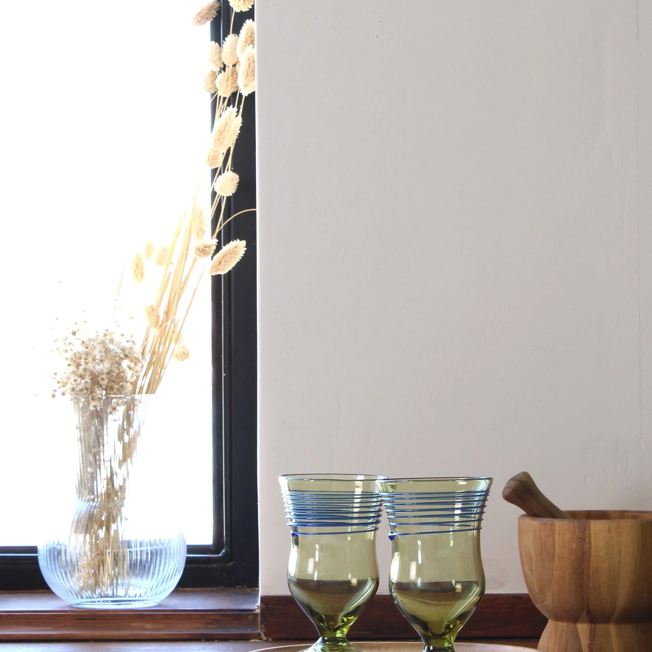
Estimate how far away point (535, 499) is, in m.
1.884
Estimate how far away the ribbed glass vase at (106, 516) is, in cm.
204.8
